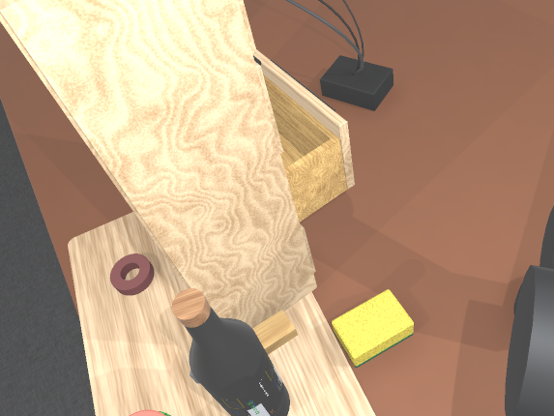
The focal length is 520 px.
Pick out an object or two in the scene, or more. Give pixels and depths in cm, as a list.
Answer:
- block (275, 332): 72.5 cm
- bottle (232, 365): 51.2 cm
- sponge (372, 328): 68.5 cm

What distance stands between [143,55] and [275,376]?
392 mm

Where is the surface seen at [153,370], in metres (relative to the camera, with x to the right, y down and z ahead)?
(-0.177, 0.232, 0.751)

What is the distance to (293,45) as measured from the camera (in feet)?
3.76

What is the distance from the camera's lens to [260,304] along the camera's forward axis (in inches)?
28.02

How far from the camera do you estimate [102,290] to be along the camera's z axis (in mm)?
850

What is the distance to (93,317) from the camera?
823 mm

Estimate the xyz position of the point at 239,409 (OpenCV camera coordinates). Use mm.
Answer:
(-42, 224, 580)

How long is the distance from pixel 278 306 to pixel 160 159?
0.36m

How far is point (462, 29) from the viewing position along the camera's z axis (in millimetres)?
1070

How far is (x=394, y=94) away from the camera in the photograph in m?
0.99

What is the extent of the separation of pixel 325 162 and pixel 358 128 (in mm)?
357

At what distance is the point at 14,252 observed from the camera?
220.2 cm

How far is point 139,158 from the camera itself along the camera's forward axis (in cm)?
44.3
